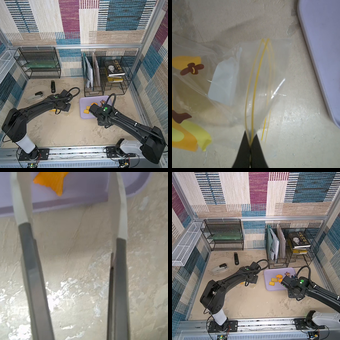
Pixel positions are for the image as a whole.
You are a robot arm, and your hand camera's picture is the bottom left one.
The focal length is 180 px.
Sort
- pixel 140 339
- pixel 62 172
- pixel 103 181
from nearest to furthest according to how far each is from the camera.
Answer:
1. pixel 62 172
2. pixel 103 181
3. pixel 140 339

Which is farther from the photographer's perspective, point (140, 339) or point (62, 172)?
point (140, 339)

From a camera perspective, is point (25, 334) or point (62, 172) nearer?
point (62, 172)

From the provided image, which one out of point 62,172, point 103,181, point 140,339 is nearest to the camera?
point 62,172

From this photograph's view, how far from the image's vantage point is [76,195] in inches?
7.60

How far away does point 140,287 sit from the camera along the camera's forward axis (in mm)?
227

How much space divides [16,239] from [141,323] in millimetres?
180

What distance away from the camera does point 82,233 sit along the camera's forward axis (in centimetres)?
20.2

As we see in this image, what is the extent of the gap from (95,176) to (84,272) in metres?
0.096

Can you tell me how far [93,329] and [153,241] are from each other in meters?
0.124

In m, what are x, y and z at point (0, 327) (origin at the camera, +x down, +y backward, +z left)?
(0.073, -0.196, 0.092)

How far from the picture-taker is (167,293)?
0.237 m

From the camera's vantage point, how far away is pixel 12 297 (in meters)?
0.194

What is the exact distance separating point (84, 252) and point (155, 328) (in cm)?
14.0

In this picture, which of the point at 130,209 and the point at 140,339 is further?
the point at 140,339

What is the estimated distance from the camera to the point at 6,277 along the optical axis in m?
0.190

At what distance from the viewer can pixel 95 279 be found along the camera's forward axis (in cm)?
21.2

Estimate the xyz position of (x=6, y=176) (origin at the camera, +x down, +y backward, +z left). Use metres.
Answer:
(-0.070, -0.178, 0.074)

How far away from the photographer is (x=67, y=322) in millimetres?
212

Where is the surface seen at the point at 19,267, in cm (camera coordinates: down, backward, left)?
(1.1, -19.2, 6.8)

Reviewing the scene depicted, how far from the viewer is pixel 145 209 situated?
0.701 feet

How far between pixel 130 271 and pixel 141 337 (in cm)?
8.7
